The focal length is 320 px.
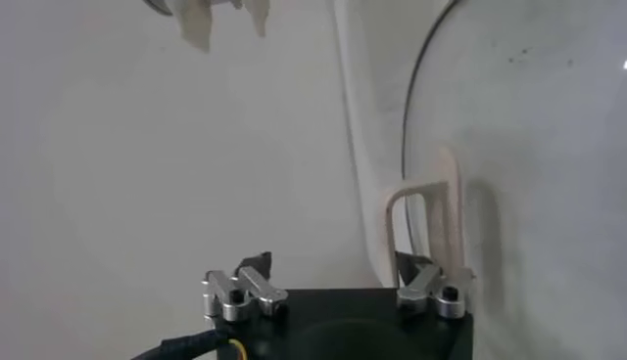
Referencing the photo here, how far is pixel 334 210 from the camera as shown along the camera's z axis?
64.0 cm

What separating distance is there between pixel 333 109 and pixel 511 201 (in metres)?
0.475

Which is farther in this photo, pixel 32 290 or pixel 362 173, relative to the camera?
pixel 32 290

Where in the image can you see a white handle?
(421,209)

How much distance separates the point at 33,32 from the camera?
0.572m

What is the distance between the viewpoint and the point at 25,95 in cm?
58.5

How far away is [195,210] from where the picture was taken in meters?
0.618

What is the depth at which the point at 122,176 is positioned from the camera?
0.602 meters

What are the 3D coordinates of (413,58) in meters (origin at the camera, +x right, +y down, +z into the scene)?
(0.085, -0.108, 0.273)

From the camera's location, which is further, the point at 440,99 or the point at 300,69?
the point at 300,69

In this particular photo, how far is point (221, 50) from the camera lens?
59.2cm

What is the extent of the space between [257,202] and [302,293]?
18.30 inches

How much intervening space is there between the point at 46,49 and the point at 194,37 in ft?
1.622

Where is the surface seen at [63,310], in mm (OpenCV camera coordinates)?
(-486, 243, 622)

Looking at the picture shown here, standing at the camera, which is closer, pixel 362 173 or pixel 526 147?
pixel 526 147

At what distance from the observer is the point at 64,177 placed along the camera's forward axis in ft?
1.970

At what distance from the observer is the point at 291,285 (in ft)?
2.121

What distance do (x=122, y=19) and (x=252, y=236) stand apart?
458mm
